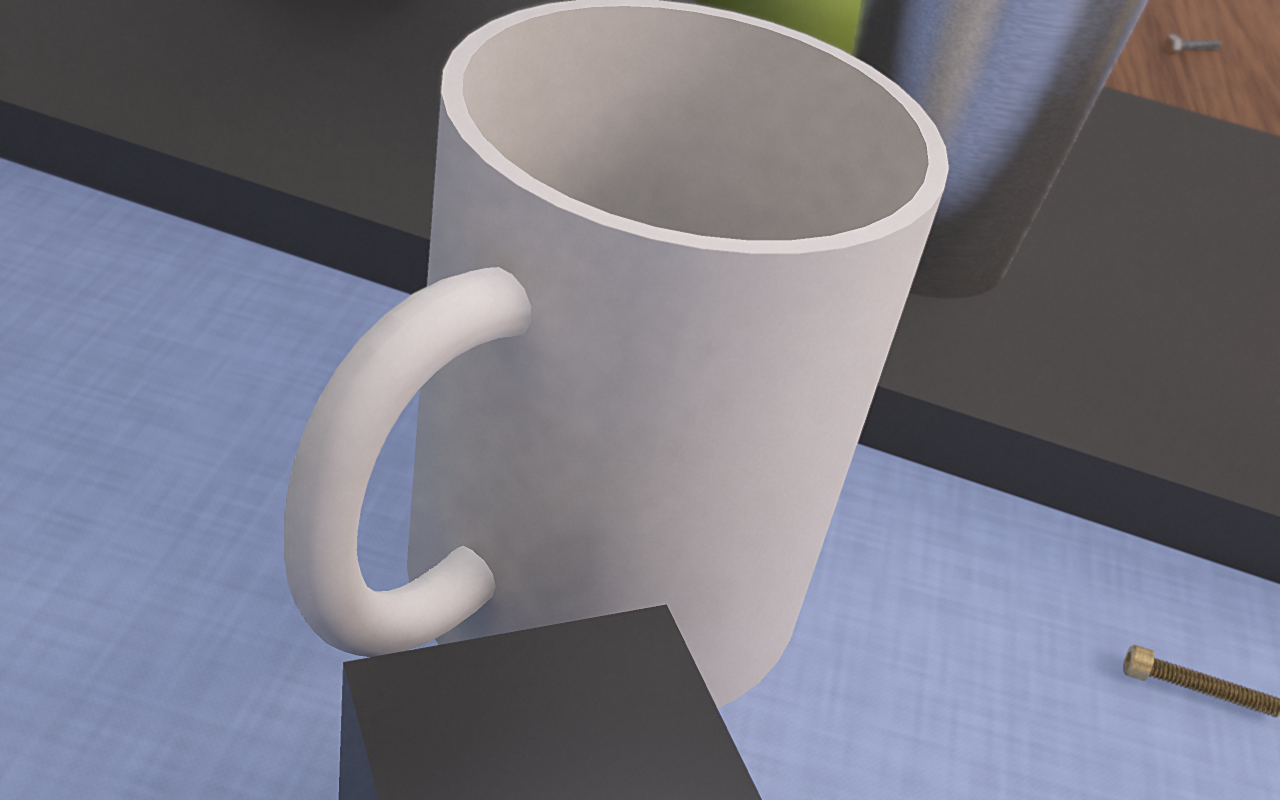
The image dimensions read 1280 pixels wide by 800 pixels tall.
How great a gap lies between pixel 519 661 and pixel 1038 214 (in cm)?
23.7

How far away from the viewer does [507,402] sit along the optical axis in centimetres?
20.2

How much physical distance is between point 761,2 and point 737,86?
0.14m

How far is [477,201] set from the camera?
189 mm

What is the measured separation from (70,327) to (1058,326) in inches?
8.79

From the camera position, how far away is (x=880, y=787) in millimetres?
237

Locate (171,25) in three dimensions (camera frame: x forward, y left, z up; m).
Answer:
(0.373, 0.126, 0.101)

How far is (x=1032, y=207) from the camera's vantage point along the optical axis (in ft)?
1.04

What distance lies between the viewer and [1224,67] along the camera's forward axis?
1.678ft

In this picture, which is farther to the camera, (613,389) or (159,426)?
(159,426)

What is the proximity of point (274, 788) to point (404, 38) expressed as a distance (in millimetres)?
236

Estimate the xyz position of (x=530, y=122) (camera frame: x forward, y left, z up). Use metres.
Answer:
(0.234, 0.019, 0.047)

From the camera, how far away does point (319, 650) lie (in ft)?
0.79

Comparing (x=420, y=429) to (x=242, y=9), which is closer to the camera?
(x=420, y=429)

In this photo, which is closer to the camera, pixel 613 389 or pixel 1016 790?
pixel 613 389

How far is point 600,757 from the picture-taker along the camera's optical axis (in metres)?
0.17

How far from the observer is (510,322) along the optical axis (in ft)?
0.61
